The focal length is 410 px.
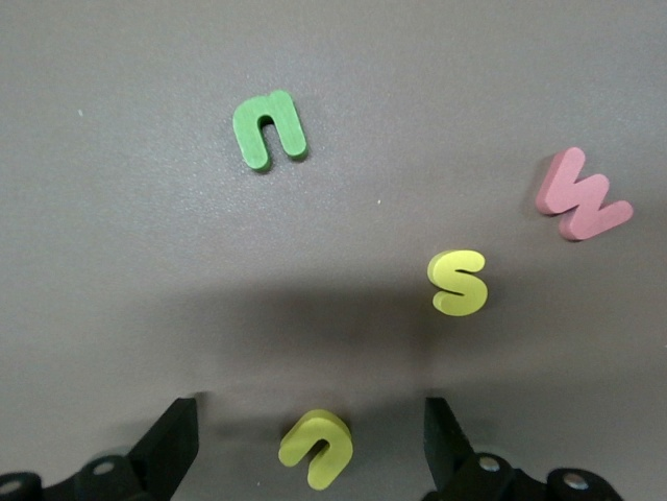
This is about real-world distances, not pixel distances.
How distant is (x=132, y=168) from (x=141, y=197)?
1.1cm

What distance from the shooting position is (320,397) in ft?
0.514

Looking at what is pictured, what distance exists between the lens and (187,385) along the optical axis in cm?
15.4

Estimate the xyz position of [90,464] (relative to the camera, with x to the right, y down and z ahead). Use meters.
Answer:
(-0.065, 0.055, 0.105)

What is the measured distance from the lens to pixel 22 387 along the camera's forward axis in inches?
5.93

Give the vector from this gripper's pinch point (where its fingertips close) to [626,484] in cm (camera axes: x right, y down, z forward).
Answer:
(13.0, 3.2, 0.1)

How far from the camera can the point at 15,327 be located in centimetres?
14.9

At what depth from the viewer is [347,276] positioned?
155mm

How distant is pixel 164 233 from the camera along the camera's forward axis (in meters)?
0.150

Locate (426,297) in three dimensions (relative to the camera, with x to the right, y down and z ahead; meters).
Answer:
(0.035, 0.017, 0.157)

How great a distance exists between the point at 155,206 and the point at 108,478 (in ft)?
0.294

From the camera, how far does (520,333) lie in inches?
6.26

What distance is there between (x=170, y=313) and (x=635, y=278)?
0.600ft

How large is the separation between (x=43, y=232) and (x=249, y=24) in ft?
0.355

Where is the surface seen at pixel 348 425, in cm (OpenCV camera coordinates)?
(0.5, 6.7, 15.8)

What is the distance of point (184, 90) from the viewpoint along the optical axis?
0.486 ft

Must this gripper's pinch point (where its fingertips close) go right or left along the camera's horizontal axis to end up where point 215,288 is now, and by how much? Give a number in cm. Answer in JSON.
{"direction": "left", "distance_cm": 3.6}

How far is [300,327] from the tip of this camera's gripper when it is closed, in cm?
3.6

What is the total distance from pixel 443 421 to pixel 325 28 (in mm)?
145

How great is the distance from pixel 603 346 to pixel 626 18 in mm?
128

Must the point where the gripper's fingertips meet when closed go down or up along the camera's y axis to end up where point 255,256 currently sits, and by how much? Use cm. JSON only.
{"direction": "up", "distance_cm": 6.2}

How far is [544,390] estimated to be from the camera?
161 mm
